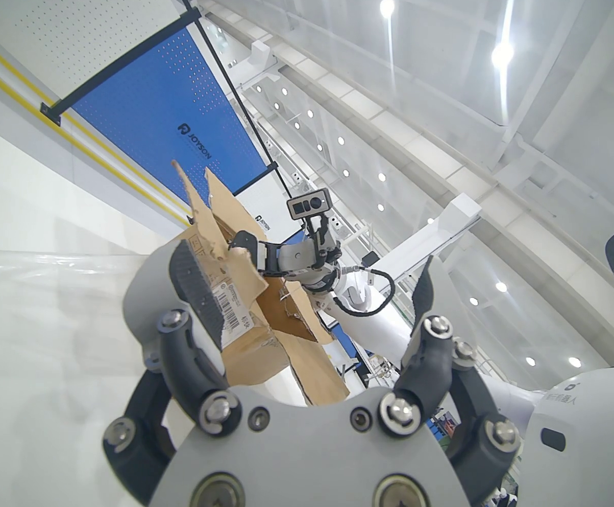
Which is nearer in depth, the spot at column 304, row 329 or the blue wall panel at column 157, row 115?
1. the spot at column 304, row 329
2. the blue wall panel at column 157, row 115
1.
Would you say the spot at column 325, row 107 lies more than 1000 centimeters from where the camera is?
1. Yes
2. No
2.
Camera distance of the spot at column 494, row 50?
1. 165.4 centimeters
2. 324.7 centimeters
2.
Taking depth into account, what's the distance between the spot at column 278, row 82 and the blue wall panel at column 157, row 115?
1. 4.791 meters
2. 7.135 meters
2.
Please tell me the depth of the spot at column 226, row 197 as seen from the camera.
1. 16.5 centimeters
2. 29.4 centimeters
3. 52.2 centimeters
3.
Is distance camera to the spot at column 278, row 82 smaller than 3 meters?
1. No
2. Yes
1.
